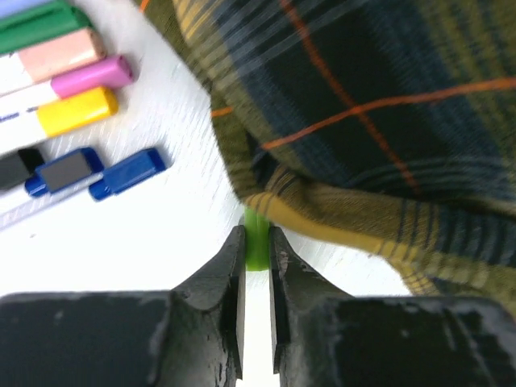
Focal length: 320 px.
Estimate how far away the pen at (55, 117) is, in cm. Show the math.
True size: about 1.3 cm
Opposite edges: (51, 103), (60, 134)
Size in pixels = sqrt((60 - 51)^2 + (134 - 103)^2) = 32 px
Depth = focal length * true size / size in pixels = 320 * 1.3 / 32 = 13.0 cm
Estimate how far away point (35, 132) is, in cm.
13.0
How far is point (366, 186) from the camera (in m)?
0.095
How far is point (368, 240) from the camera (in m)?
0.090
